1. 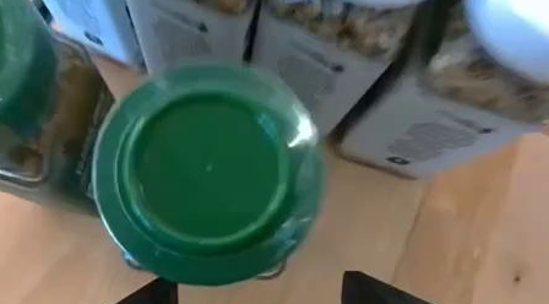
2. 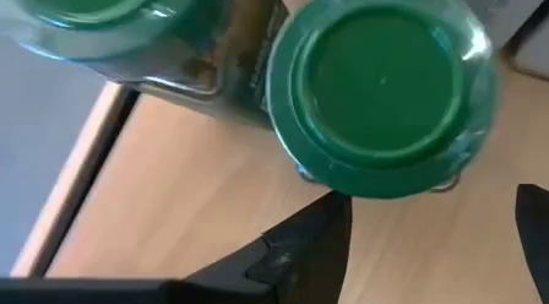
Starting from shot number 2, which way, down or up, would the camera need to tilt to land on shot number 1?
Up.
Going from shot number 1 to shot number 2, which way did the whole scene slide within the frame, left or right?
Right.
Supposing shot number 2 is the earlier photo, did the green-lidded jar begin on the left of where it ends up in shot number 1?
No.
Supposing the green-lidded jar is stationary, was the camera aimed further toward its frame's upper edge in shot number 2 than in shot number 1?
No.
